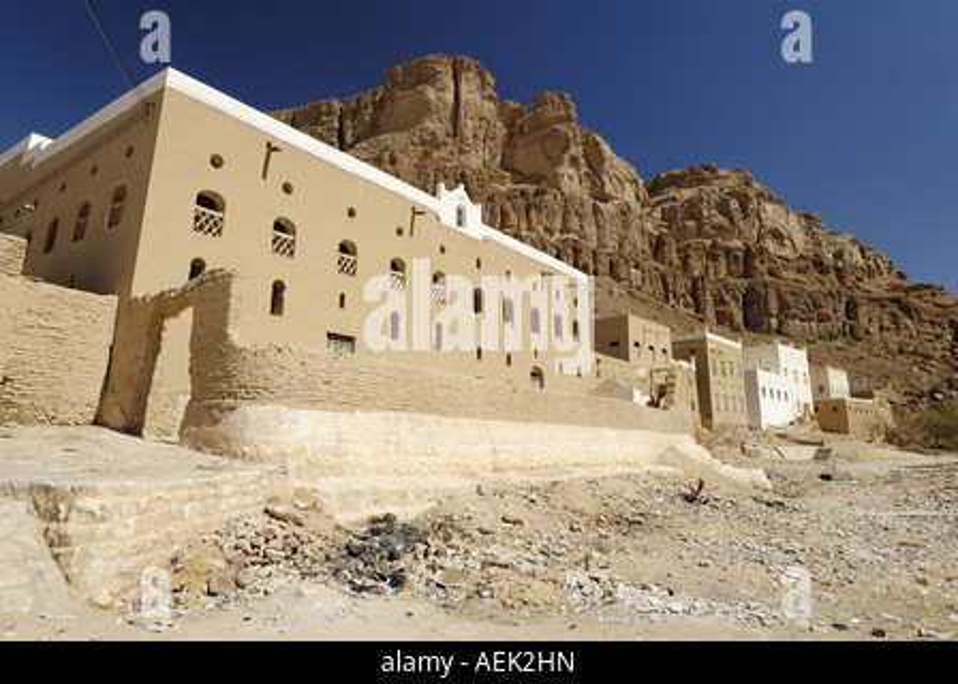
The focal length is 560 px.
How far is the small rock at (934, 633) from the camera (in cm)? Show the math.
Endpoints: (917, 632), (955, 636)
Real size ~ 41.3 cm
Apparent size = sqrt((955 - 917)**2 + (636 - 632)**2) = 38 px
Depth = focal length * real size / apparent size = 560 * 41.3 / 38 = 608.6 cm
